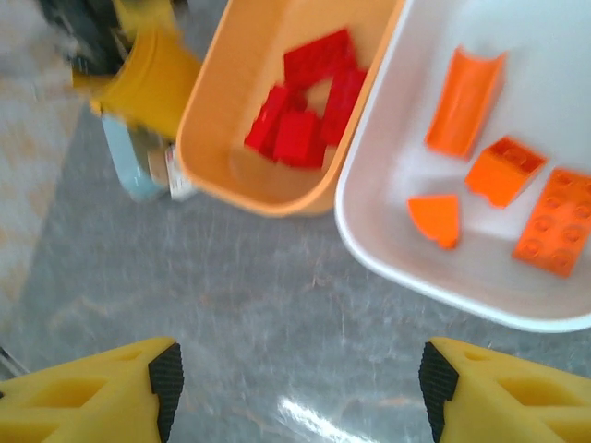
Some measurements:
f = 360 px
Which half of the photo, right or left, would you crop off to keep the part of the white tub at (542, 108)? left
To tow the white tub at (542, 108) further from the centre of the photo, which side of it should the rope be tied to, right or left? right
